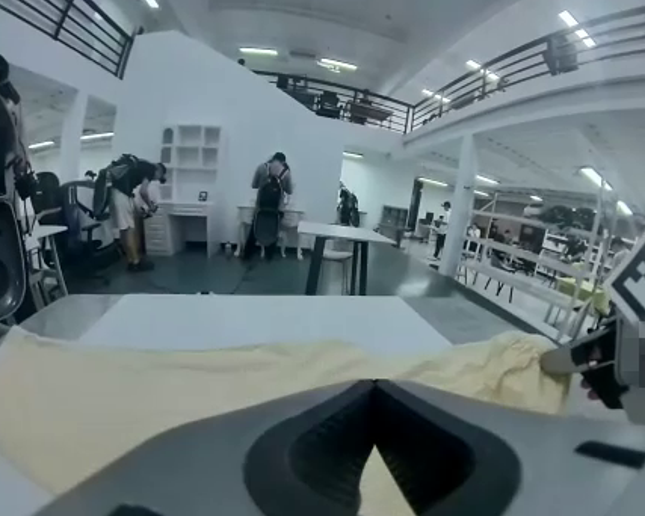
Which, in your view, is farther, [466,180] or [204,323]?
[466,180]

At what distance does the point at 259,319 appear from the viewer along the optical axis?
486mm

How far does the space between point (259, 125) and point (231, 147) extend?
1.777 ft

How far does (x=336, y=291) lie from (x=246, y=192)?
2.305 meters

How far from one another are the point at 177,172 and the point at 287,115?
6.494 feet

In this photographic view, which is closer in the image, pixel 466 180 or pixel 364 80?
pixel 466 180

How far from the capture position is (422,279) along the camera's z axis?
3.283 meters

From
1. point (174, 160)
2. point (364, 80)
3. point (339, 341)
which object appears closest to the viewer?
point (339, 341)

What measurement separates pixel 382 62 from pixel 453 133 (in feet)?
17.188

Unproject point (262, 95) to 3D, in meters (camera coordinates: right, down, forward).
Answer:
(-1.068, -2.607, 3.332)

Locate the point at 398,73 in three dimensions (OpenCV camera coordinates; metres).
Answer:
(2.144, -6.037, 5.972)

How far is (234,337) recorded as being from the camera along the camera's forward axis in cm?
41.6

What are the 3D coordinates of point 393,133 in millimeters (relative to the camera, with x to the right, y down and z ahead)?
(1658, -3146, 5125)

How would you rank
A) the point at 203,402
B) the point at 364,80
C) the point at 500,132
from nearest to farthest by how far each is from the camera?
the point at 203,402, the point at 500,132, the point at 364,80

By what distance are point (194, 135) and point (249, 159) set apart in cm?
97.6

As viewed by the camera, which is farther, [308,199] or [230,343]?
[308,199]

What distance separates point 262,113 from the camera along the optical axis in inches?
134.28

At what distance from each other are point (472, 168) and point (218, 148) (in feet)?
13.111

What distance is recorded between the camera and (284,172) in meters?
3.102

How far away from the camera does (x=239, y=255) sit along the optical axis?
141.65 inches

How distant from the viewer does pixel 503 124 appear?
224.8cm

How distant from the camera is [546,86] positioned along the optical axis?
4.772 feet

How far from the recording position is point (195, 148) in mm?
3335
